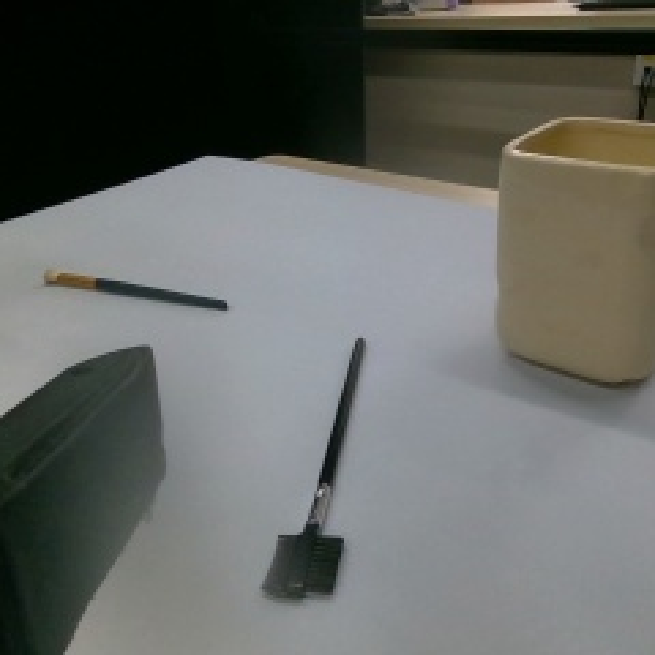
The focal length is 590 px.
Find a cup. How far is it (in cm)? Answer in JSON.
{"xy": [604, 184], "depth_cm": 24.0}
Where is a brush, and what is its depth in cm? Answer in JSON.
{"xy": [307, 558], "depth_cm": 21.3}
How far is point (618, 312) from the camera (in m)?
0.26
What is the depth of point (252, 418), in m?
0.29
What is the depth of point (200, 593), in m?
0.21
